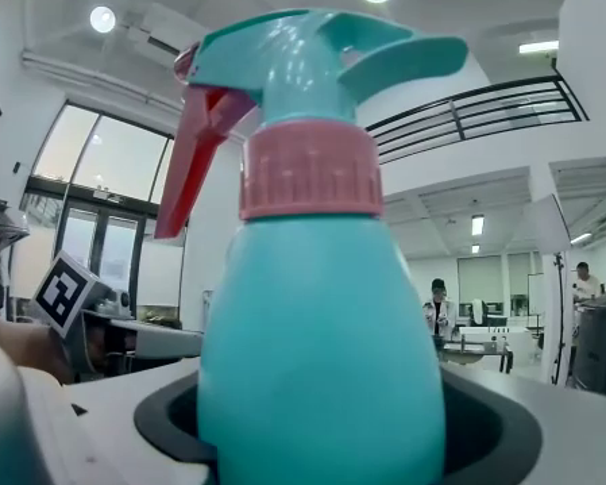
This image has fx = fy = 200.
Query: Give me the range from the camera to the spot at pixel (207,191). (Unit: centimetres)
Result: Roughly 422.1 cm.
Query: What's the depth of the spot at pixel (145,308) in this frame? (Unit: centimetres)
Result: Around 326.1 cm.
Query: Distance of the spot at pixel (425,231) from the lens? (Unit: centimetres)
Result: Its depth is about 372.0 cm.
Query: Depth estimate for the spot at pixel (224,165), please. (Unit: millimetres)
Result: It's 4518 mm away.
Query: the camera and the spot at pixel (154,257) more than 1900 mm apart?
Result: yep
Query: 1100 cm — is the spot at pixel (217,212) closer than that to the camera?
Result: yep
